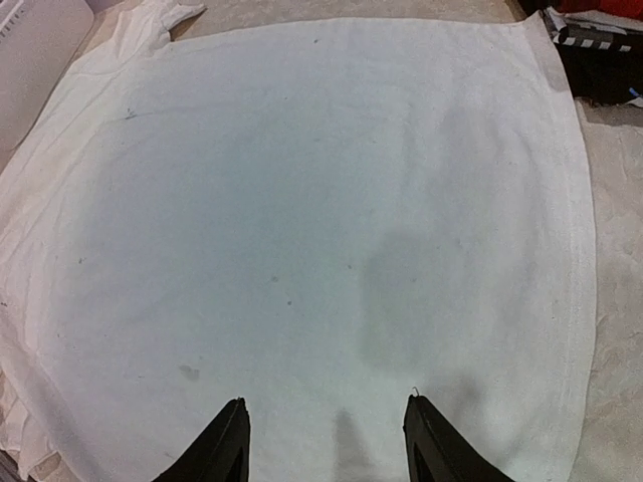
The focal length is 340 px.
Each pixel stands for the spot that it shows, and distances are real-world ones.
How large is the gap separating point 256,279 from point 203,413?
0.336 feet

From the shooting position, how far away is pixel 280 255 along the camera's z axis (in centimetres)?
22.8

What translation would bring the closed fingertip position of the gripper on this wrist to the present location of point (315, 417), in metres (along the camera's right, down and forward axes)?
(-0.006, 0.057, 0.099)

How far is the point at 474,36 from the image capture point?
9.84 inches

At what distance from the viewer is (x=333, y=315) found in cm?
20.9

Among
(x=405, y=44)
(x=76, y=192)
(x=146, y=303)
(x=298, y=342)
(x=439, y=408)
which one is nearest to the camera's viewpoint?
(x=439, y=408)

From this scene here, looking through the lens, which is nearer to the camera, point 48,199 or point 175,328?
point 175,328

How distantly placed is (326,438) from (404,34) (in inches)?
12.74

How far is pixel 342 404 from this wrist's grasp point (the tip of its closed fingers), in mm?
110

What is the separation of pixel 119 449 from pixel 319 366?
0.622 ft

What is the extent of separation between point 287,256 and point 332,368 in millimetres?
78

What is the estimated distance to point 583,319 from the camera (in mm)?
172

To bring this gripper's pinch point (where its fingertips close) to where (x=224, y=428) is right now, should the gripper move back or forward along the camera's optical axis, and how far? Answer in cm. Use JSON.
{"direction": "back", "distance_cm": 2.0}

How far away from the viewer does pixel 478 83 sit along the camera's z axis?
23.5 centimetres

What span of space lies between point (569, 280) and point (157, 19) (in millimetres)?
541

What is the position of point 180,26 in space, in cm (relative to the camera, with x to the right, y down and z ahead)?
(-17.8, -26.5, 34.4)

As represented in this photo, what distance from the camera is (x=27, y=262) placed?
0.941 ft

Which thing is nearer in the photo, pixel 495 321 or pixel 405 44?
pixel 495 321

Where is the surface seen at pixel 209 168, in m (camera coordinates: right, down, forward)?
(-0.092, -0.058, 0.262)

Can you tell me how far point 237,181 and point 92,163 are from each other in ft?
0.628

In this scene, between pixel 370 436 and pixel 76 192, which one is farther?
pixel 76 192

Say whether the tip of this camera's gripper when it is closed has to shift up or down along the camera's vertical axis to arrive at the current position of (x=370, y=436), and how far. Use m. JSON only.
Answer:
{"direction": "down", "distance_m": 0.066}

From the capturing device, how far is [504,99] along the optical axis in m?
0.226

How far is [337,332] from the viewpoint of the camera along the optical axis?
8.09 inches

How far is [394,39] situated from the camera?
10.41 inches

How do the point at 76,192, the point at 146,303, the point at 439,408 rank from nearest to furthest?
the point at 439,408
the point at 146,303
the point at 76,192

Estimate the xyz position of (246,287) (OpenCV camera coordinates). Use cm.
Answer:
(-5.2, 3.2, 22.6)
